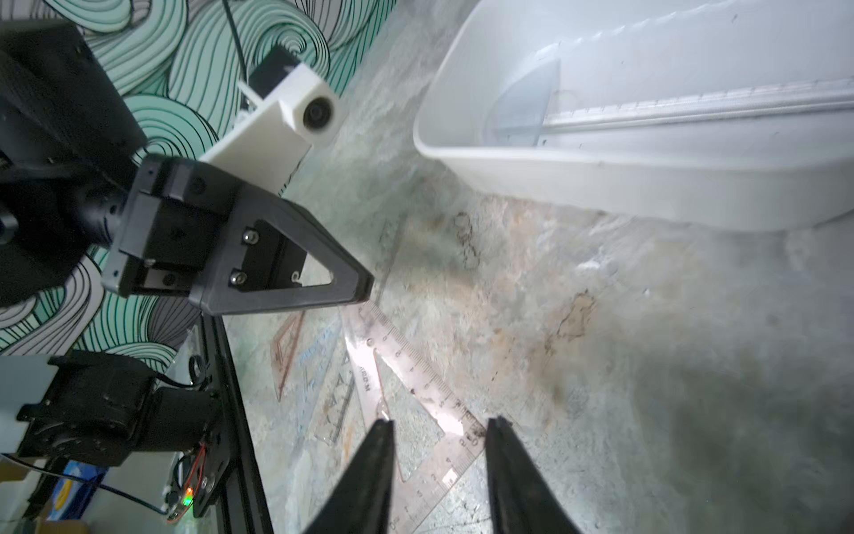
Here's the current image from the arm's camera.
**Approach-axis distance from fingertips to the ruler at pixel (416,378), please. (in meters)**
About 0.093 m along the axis.

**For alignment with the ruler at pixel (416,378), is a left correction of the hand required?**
Yep.

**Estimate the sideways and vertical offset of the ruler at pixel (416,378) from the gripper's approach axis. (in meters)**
The gripper should go 0.014 m left and 0.075 m down.

